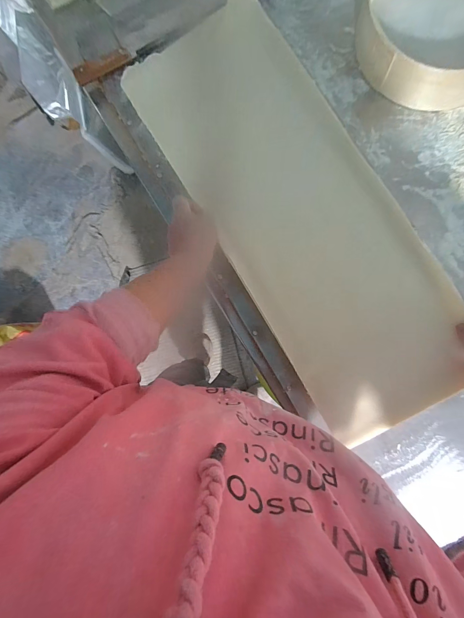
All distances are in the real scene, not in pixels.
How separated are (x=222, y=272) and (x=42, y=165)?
168.2 centimetres

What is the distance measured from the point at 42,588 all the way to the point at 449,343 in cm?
50.3

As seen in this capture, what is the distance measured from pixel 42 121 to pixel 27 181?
33.7cm

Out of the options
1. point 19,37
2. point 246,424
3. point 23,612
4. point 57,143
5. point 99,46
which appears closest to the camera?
point 23,612

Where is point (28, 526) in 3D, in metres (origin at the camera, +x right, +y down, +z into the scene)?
(-0.082, 0.088, 0.111)

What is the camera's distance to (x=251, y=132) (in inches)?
20.36

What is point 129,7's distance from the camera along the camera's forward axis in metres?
0.69

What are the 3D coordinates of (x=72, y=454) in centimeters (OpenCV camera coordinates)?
(-8.2, 7.6, 14.5)

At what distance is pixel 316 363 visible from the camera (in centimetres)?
45.2

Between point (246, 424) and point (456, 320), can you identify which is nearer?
point (246, 424)

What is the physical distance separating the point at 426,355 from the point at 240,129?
1.512ft

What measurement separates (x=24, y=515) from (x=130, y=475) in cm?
4.7

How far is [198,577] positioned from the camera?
105 mm

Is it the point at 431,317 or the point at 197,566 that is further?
the point at 431,317

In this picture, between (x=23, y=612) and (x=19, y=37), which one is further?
(x=19, y=37)

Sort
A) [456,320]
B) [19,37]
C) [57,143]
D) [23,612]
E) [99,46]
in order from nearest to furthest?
1. [23,612]
2. [456,320]
3. [99,46]
4. [19,37]
5. [57,143]

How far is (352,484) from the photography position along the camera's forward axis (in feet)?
0.75

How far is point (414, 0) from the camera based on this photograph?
635mm

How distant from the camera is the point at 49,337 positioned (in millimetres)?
251

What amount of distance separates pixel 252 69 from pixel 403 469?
0.72 metres

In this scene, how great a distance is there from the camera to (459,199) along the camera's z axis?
57.5cm

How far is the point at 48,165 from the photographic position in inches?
66.82

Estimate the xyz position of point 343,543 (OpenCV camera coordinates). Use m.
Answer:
(0.069, 0.146, 0.167)
